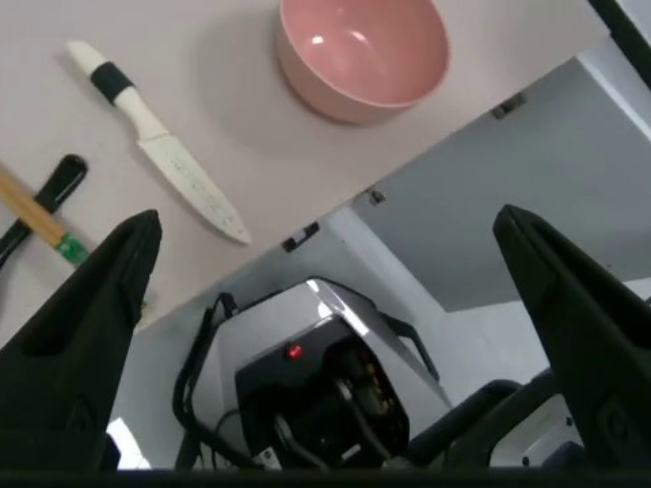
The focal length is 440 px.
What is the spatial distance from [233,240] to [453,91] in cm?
28.2

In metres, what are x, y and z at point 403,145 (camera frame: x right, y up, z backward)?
(0.072, 0.092, -0.422)

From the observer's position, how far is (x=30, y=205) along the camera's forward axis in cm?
28.0

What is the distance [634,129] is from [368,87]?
416mm

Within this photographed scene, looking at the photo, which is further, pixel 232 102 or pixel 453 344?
pixel 453 344

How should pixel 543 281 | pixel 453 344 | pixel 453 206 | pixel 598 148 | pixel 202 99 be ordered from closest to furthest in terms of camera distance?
pixel 543 281 → pixel 202 99 → pixel 598 148 → pixel 453 206 → pixel 453 344

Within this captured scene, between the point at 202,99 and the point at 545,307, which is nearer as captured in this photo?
the point at 545,307

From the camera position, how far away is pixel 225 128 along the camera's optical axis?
1.191 feet

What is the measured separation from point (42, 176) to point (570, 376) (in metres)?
0.334

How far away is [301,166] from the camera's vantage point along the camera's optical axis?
0.378m

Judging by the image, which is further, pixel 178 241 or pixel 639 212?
pixel 639 212

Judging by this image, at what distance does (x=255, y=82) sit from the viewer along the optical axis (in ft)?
1.262

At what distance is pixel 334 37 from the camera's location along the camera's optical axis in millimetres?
418

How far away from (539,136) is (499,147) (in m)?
0.068

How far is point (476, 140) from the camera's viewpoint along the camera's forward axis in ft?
2.558

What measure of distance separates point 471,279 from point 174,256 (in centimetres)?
85.8

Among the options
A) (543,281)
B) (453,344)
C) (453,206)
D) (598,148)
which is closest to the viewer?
(543,281)

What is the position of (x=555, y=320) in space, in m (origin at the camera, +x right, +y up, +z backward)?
(0.055, -0.019, -0.110)

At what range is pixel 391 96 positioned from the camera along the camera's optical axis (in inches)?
15.78

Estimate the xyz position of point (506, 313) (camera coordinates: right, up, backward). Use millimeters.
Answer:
(559, -217, -1403)

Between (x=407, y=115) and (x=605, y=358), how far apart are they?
0.372 metres

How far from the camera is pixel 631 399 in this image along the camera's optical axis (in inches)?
3.34

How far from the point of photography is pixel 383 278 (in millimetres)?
1259
